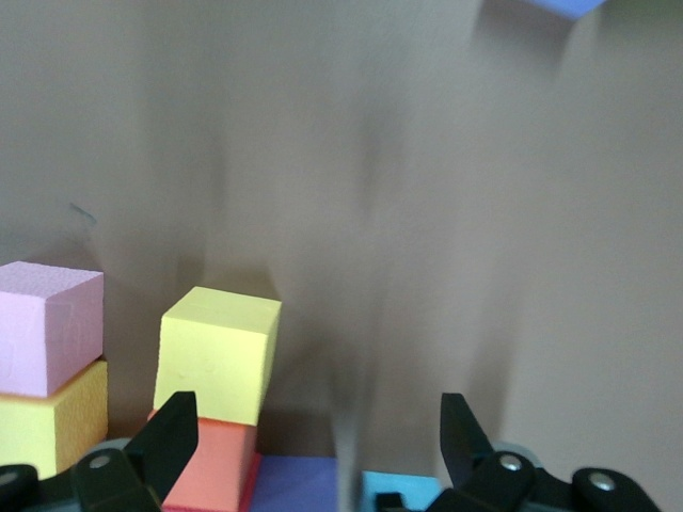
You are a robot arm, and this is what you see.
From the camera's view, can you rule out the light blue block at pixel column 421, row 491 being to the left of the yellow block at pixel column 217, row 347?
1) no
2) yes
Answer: 2
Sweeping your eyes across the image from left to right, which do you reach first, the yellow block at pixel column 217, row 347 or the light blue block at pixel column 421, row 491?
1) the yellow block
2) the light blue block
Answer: 1
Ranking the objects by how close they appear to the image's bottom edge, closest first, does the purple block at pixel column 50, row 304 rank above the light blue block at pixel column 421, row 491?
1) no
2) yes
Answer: 1
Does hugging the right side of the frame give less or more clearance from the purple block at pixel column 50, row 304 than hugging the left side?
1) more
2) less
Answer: 1
